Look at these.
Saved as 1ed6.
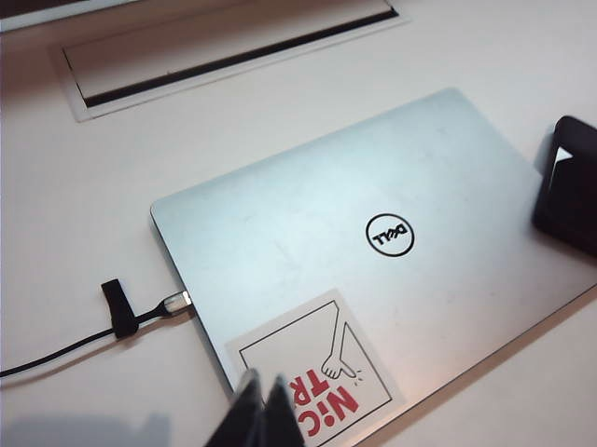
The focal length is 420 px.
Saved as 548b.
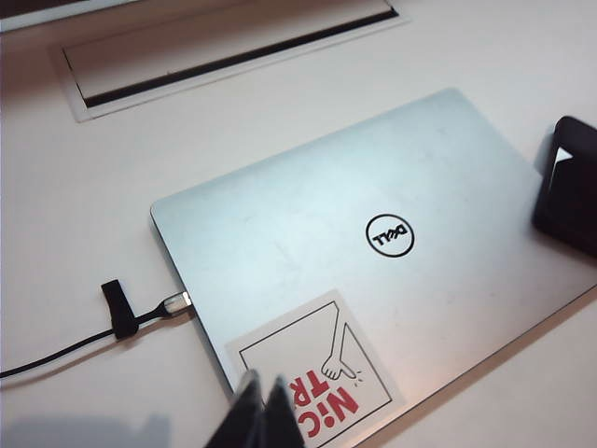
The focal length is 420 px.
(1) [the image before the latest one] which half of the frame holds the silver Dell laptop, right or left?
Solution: Right.
